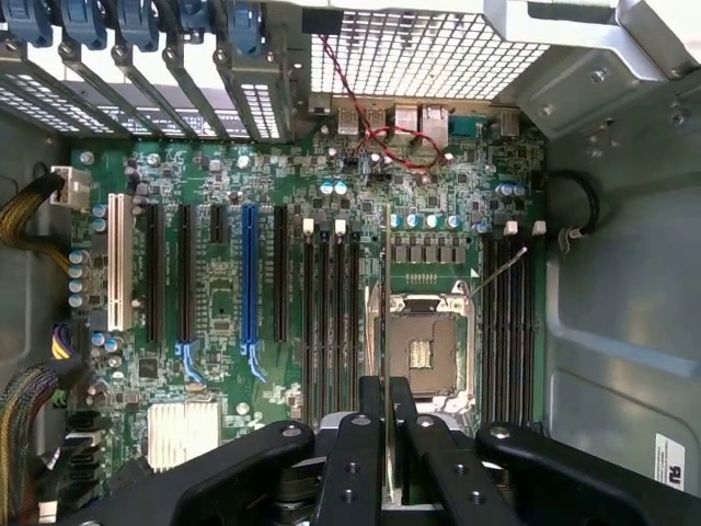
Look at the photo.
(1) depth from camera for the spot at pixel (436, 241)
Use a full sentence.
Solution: The range from the camera to the spot at pixel (436, 241) is 30.2 centimeters.
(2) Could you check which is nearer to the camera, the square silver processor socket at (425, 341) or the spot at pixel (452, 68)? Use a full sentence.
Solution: In the depth comparison of the square silver processor socket at (425, 341) and the spot at pixel (452, 68), the closer one is the spot at pixel (452, 68).
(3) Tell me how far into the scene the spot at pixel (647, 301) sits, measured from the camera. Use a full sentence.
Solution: The camera is separated from the spot at pixel (647, 301) by 21.6 centimeters.
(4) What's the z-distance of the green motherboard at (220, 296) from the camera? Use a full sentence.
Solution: The green motherboard at (220, 296) lies at roughly 28.9 centimeters from the camera.
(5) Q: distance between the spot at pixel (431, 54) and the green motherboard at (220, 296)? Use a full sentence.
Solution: The straight-line distance between the spot at pixel (431, 54) and the green motherboard at (220, 296) is 19.4 centimeters.
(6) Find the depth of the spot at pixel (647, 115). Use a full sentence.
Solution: The spot at pixel (647, 115) lies at roughly 20.1 centimeters from the camera.
